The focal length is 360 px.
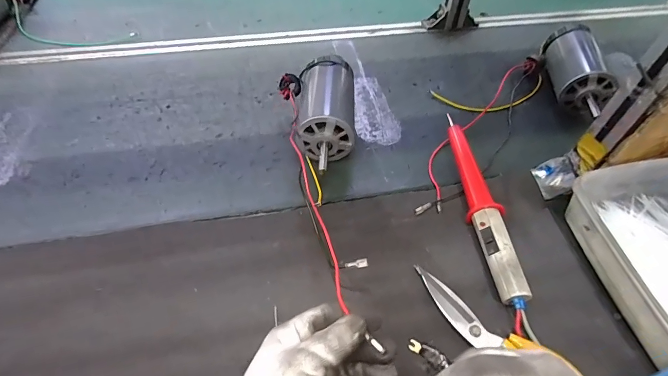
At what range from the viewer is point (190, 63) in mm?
667

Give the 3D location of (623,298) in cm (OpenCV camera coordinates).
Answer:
(30.0, 11.5, 37.4)

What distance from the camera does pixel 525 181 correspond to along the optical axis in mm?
487

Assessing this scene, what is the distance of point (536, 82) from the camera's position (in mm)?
658

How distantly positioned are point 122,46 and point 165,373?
0.63 meters

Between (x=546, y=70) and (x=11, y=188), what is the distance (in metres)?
0.87

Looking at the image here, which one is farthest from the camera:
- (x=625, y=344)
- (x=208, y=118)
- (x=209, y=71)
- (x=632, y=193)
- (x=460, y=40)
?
(x=460, y=40)

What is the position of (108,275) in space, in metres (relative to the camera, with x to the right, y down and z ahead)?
(-0.249, 0.097, 0.400)

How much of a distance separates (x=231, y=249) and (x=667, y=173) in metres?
0.54

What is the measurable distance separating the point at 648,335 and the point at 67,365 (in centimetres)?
56.4

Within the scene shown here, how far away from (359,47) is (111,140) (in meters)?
0.47

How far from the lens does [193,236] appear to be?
1.420ft

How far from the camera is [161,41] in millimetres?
709

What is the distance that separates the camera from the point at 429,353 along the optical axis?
0.24 m

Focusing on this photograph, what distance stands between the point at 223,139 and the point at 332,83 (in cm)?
18.7

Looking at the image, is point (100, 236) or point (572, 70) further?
point (572, 70)

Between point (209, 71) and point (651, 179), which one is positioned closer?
point (651, 179)

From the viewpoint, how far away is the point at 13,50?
26.88 inches

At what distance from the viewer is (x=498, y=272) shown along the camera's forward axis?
0.39m

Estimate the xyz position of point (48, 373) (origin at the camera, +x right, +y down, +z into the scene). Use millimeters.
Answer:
(-271, 175, 342)

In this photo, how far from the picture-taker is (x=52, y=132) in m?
0.56

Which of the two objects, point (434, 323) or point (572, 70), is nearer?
point (434, 323)

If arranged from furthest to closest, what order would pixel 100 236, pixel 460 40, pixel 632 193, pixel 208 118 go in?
pixel 460 40 > pixel 208 118 > pixel 632 193 > pixel 100 236
